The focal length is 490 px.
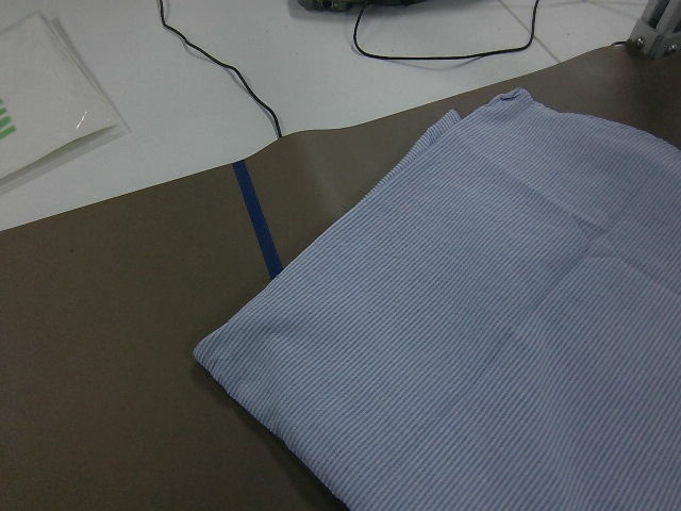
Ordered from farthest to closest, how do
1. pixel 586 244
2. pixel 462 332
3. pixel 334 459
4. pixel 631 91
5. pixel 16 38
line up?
1. pixel 16 38
2. pixel 631 91
3. pixel 586 244
4. pixel 462 332
5. pixel 334 459

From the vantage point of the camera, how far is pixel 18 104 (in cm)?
59.5

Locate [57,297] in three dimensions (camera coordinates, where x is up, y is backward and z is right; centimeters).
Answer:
(-2.7, -33.7, -19.3)

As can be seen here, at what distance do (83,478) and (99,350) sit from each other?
3.01 inches

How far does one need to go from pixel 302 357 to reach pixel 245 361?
3.5 cm

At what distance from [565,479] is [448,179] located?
8.40 inches

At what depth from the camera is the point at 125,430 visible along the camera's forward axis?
0.945ft

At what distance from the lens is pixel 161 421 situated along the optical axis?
0.953 ft

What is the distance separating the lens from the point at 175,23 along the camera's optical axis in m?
0.68

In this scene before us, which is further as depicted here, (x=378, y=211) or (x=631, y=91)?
(x=631, y=91)

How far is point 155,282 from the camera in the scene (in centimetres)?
34.0

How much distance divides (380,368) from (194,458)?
4.64 inches

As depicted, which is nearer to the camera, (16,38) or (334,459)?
(334,459)

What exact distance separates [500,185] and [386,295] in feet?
0.42

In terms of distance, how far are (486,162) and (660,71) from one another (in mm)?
188

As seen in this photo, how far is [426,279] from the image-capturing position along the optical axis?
33.2 cm

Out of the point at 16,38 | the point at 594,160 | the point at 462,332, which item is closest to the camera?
the point at 462,332

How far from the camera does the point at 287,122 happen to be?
0.57 meters

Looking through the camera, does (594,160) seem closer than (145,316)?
No

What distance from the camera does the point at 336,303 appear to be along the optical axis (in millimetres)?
315

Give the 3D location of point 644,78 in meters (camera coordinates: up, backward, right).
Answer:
(0.154, -0.421, 0.259)

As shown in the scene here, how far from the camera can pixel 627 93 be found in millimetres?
413

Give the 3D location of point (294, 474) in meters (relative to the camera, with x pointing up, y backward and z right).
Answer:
(-0.119, -0.274, -0.026)
